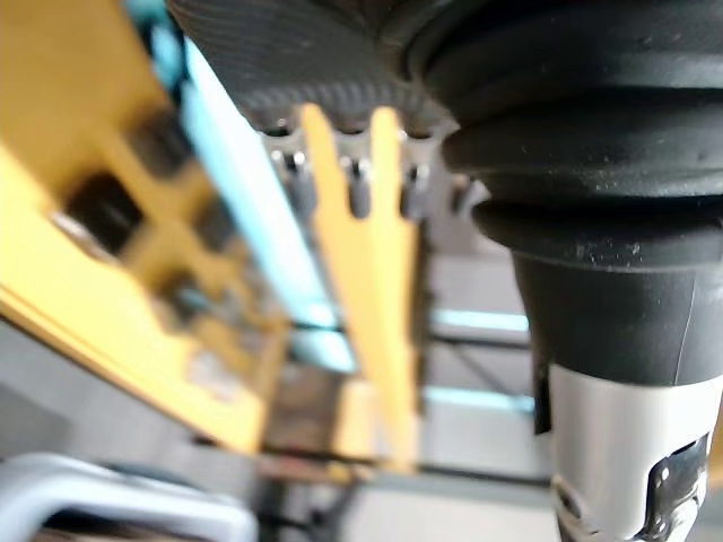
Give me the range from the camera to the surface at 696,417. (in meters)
0.058 meters.

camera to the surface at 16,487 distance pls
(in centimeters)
22.1 centimeters.

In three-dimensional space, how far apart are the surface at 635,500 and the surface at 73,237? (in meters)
0.698 meters.

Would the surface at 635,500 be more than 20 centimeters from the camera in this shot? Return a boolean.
False

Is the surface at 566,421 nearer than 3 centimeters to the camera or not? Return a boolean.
False

